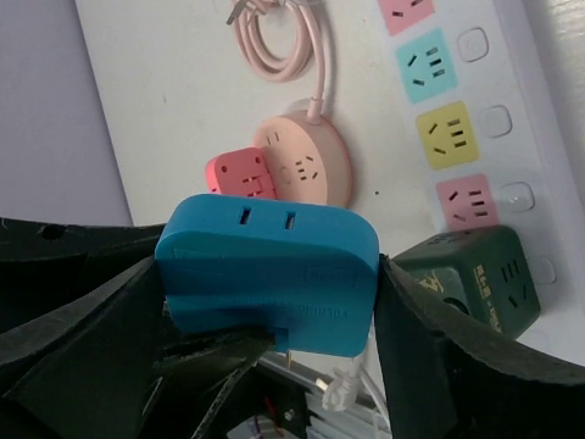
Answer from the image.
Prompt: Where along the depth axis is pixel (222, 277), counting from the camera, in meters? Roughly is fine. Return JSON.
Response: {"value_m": 0.14}

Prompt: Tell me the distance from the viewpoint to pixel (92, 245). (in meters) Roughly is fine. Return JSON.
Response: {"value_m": 0.18}

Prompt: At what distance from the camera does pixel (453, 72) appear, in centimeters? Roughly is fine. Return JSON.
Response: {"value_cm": 26}

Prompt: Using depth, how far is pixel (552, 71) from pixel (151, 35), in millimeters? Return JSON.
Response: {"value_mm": 462}

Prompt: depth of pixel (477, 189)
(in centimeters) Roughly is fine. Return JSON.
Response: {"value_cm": 27}

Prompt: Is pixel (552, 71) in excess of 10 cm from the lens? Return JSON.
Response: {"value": true}

